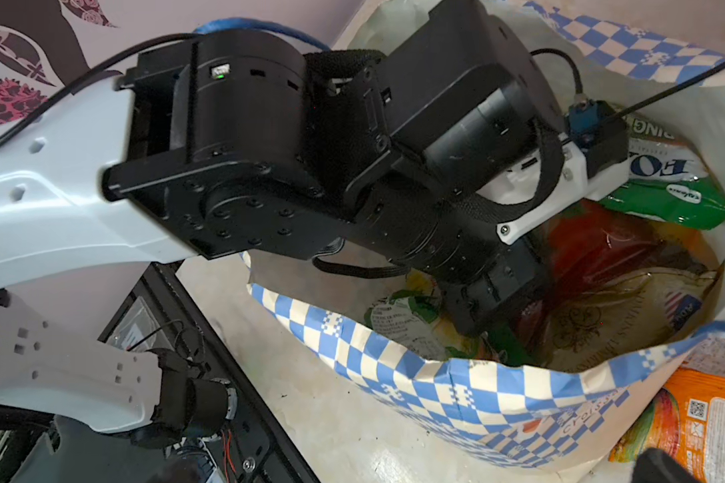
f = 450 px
**Would the gripper's fingertips be short of the green packet @ <671, 186> after a 50cm push forward?**
No

**Image question: is the green packet @ <671, 186> up or down from the gold-brown packet @ <610, 319>?**
Up

**Need to move the gripper away from the gold-brown packet @ <610, 319> — which way sideways should it go?**
Left

**To get the green packet @ <671, 186> to the horizontal middle of the wrist-camera image, which way does it need to be moved sideways?**
Left

